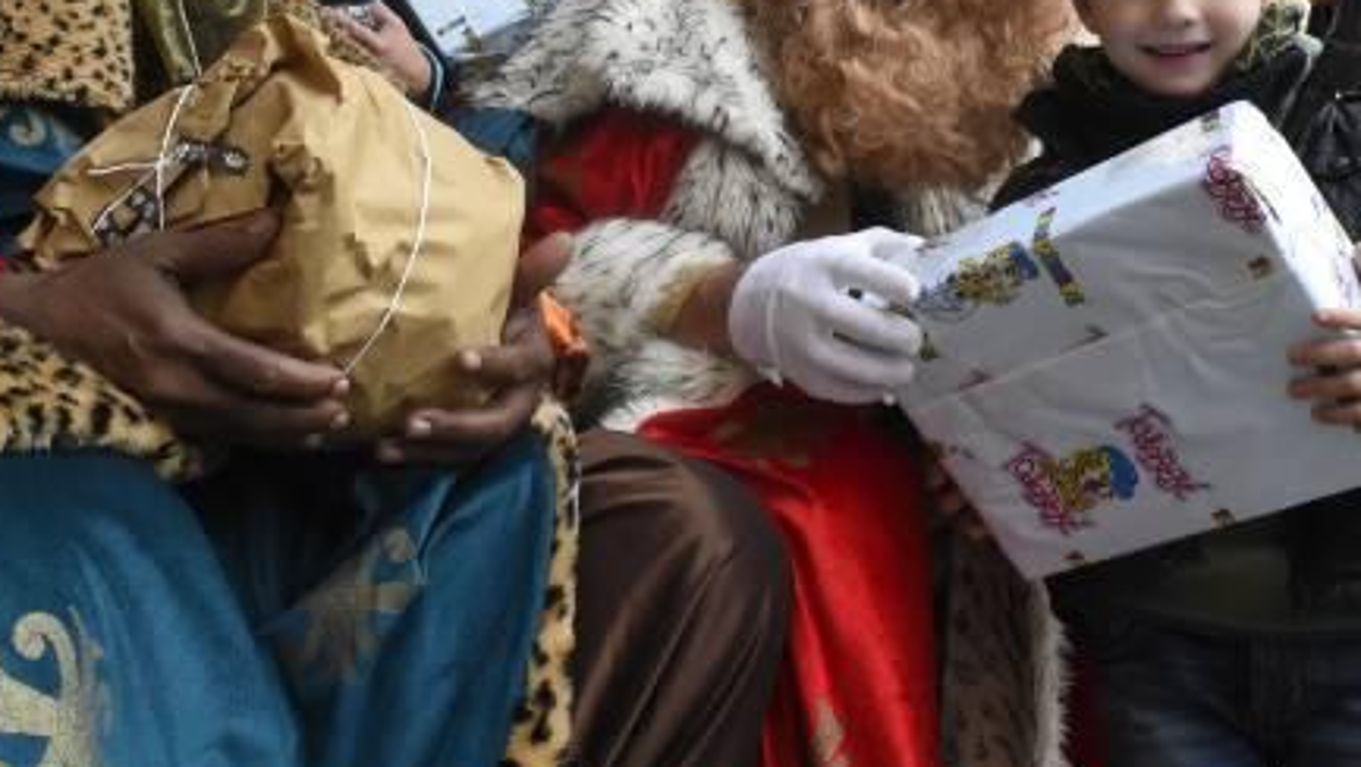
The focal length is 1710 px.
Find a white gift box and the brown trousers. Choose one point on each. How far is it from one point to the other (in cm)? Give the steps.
White gift box: pixel (1142, 347), depth ≈ 140.8 cm
Brown trousers: pixel (661, 699), depth ≈ 136.8 cm
Gap across the image ≈ 48.4 cm
Depth gap = 140.8 - 136.8 = 4.0 cm
Straight-line distance = sqrt(gap across the image^2 + depth gap^2) = sqrt(48.4^2 + 4.0^2) = 48.6 cm
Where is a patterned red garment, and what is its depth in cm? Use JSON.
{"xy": [843, 642], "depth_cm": 154.5}
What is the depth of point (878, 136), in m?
1.849
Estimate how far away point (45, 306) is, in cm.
115.8
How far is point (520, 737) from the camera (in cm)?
119.2
